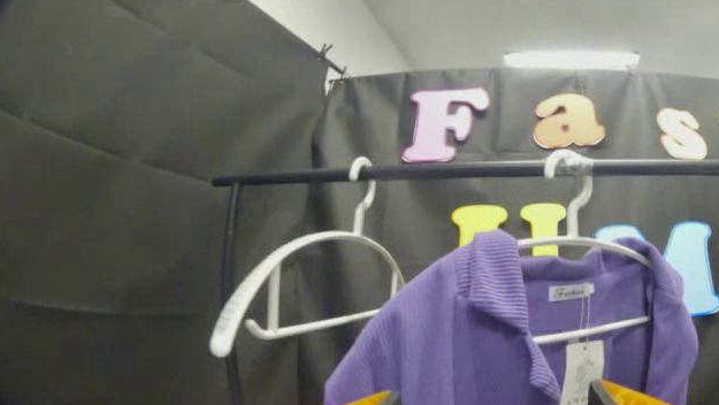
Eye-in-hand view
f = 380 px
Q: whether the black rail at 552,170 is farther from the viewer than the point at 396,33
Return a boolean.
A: False
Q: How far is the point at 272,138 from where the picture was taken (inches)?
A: 47.0 inches.
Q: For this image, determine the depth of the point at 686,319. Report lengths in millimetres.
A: 237 millimetres.
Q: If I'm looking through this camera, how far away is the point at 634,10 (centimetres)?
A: 167.7 centimetres.
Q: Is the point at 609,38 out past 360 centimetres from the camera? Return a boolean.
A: False
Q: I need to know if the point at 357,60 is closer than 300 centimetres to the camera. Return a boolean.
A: True
